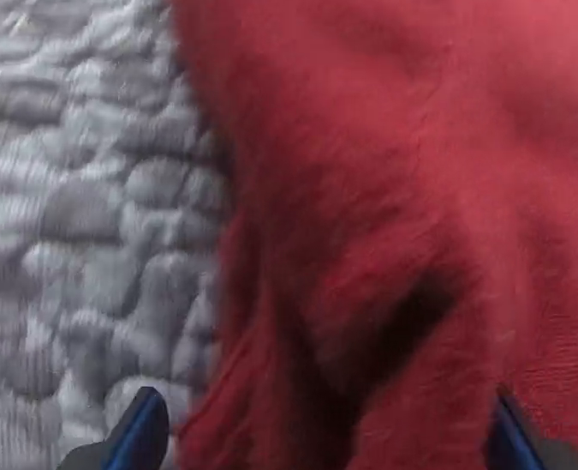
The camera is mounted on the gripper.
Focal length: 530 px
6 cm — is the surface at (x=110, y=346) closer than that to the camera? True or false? False.
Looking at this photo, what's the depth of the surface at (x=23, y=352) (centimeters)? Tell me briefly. I'd say 12.5 cm.
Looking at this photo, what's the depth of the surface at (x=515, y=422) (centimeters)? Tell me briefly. That's 9.4 cm.
